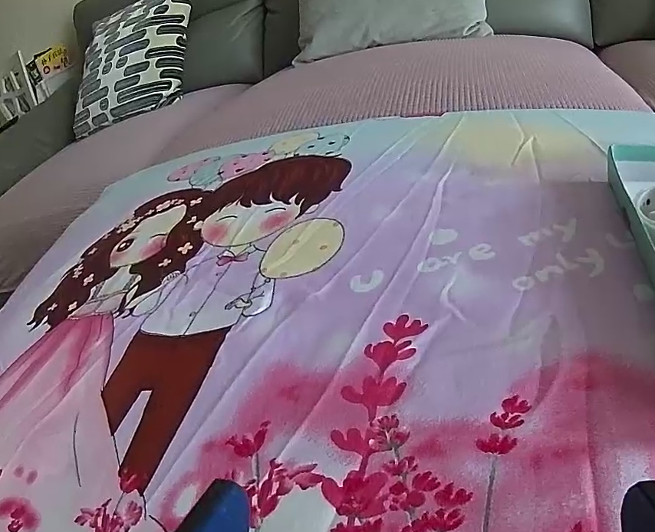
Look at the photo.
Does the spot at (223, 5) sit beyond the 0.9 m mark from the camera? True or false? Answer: True.
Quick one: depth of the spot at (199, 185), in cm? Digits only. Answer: 49.5
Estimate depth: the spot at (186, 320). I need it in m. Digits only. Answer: 0.314
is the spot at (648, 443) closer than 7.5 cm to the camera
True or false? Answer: False.
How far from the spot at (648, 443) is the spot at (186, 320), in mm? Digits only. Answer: 283
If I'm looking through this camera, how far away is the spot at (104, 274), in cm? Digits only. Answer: 40.9
